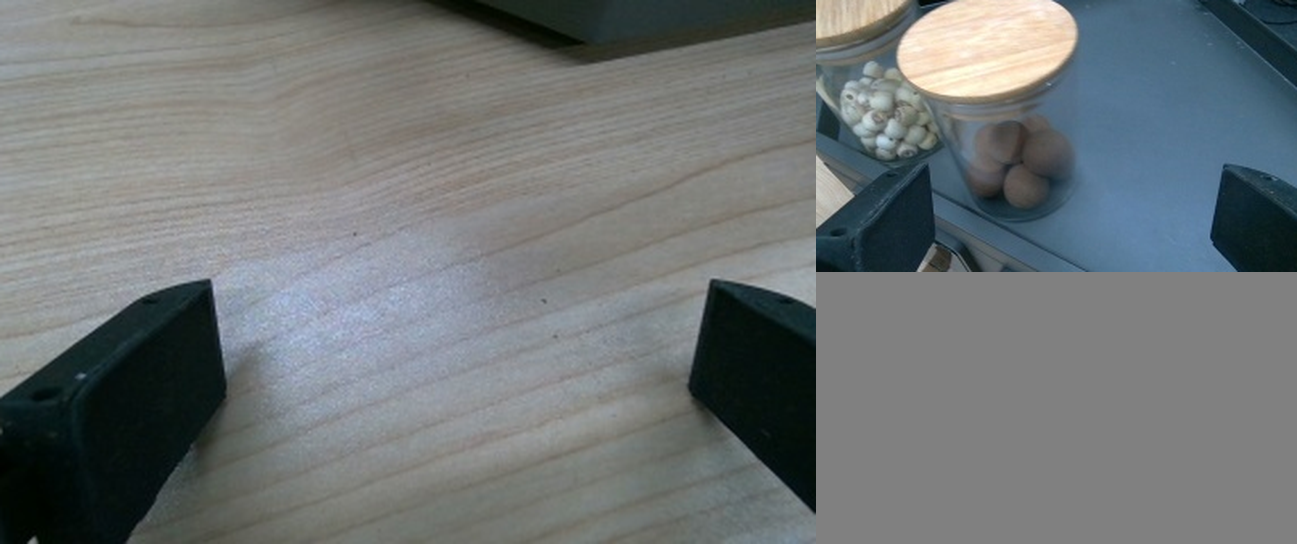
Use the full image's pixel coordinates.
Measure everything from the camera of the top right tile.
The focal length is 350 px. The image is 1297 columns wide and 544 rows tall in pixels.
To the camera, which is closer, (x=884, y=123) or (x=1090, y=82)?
(x=884, y=123)

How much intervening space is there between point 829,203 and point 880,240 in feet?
1.079

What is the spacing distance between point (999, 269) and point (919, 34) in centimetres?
11.3

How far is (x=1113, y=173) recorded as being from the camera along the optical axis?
19.1cm

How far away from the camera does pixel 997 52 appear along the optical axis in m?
0.125

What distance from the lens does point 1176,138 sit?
0.670 ft

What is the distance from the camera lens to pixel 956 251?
0.571ft

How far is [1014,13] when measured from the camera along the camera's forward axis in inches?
5.56

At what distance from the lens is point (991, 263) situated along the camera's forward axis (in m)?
0.172

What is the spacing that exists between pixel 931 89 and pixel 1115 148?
0.118 metres

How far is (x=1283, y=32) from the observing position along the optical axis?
4.966ft

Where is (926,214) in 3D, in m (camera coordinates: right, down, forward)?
(-0.034, 0.021, 0.090)

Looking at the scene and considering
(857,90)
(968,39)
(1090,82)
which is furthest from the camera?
(1090,82)

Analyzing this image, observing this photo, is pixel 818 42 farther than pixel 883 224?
Yes

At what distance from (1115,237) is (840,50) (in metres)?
0.147

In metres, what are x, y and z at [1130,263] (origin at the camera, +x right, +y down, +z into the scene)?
(0.034, 0.058, 0.158)

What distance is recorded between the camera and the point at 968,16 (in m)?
0.142

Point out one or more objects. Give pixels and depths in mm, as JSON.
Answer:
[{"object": "dark grey tray", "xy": [1202, 98], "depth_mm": 225}]
